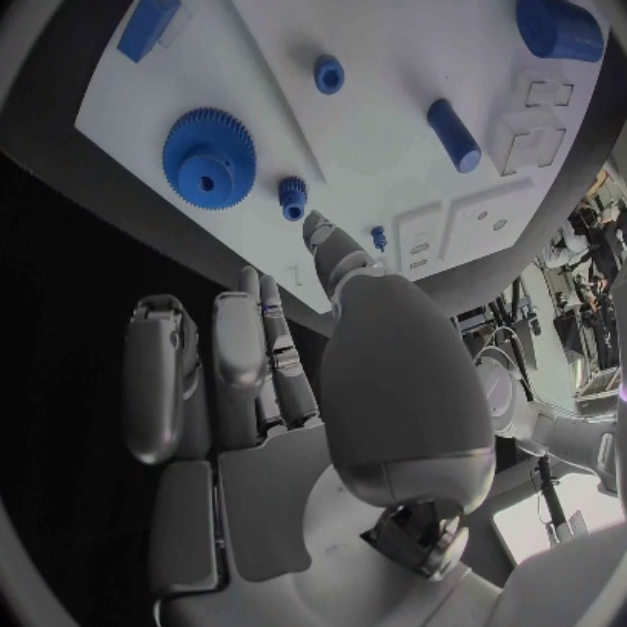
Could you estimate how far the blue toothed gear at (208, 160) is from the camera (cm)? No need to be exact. 9 cm from the camera.
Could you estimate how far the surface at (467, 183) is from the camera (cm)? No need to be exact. 15 cm from the camera.
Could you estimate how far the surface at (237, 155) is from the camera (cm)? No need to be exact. 11 cm from the camera.
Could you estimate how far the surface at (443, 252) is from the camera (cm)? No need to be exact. 25 cm from the camera.
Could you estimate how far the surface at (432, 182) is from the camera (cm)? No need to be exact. 15 cm from the camera.
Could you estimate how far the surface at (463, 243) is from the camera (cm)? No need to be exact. 23 cm from the camera.
